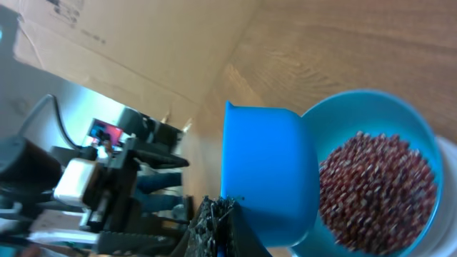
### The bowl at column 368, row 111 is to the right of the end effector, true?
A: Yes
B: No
A

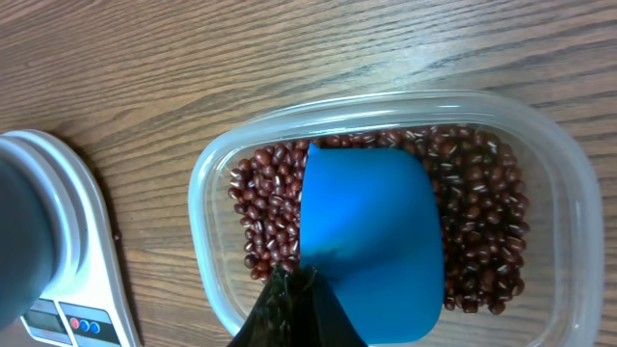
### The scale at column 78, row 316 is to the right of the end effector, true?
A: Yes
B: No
B

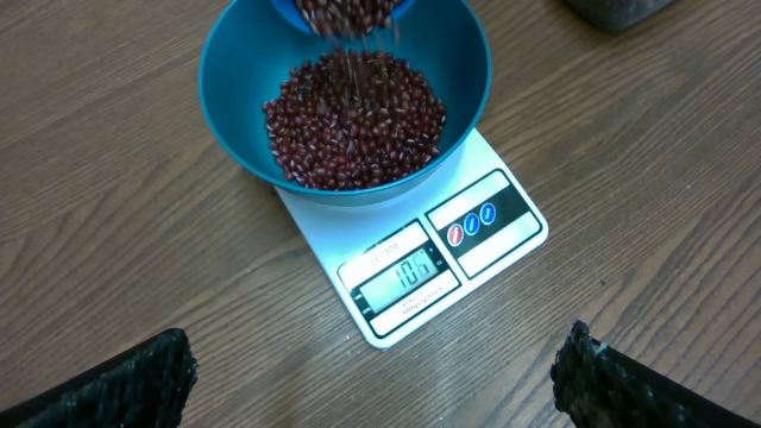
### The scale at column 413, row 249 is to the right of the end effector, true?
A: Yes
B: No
A

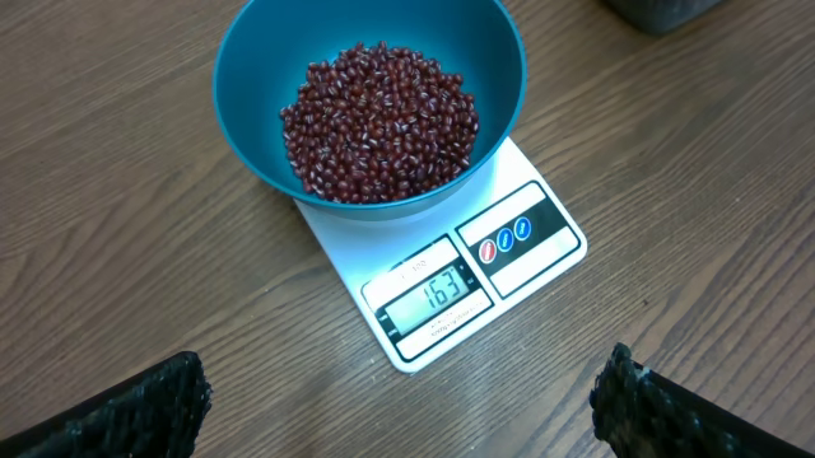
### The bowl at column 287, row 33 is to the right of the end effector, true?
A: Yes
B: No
B

